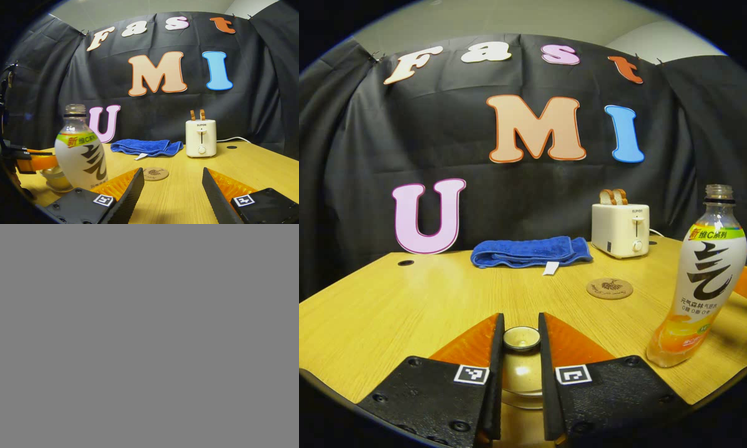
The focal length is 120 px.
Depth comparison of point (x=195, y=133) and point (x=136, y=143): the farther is point (x=136, y=143).
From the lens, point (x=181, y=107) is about 740 millimetres away.
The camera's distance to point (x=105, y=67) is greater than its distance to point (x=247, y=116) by 306 millimetres.
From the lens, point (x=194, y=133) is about 456 millimetres away.
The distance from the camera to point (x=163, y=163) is 441 millimetres.
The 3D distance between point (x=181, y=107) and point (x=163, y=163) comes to 429 millimetres.
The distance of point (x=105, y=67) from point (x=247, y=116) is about 1114 millimetres.
